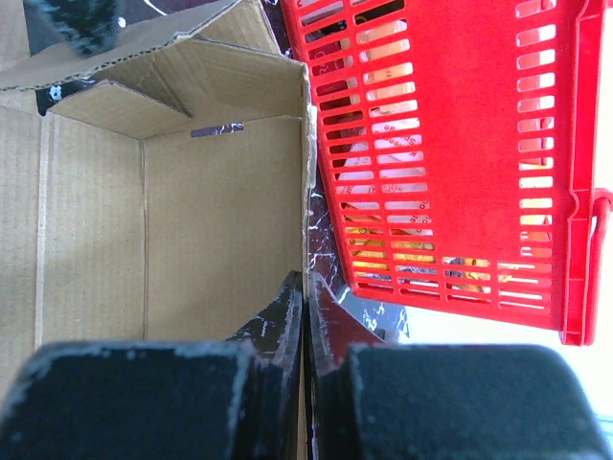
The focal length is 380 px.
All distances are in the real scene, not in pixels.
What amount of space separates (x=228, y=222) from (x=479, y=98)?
227mm

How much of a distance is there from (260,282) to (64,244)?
84 mm

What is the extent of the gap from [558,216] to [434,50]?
0.542 feet

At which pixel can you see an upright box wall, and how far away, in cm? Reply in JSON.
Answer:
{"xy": [220, 220], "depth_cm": 18.4}

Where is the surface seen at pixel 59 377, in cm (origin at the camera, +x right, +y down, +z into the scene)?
(-2.2, 1.3, 3.3)

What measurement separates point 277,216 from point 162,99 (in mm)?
71

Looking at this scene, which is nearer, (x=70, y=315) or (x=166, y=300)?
(x=70, y=315)

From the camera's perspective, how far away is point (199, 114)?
0.172m

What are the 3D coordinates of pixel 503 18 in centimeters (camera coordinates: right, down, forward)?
(13.6, -15.1, 26.1)

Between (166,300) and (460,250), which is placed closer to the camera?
(166,300)

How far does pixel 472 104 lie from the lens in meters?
0.295

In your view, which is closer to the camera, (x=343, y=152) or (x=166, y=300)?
(x=166, y=300)

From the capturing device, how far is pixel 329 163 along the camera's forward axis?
37.9 cm

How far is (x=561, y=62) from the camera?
0.254 metres

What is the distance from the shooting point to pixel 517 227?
0.321 m

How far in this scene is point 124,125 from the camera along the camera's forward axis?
0.564ft

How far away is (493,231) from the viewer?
333mm

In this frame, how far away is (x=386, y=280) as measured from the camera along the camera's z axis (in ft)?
1.369
